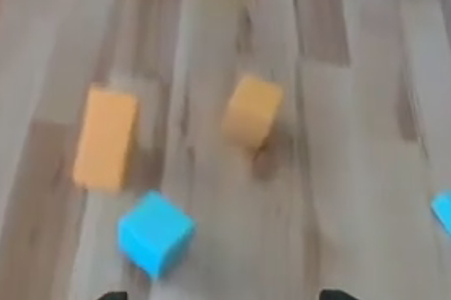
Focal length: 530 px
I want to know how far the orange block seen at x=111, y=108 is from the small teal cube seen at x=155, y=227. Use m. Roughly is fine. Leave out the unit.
0.08
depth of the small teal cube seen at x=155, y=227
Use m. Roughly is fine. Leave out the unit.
0.28
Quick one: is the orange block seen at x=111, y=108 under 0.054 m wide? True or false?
True.
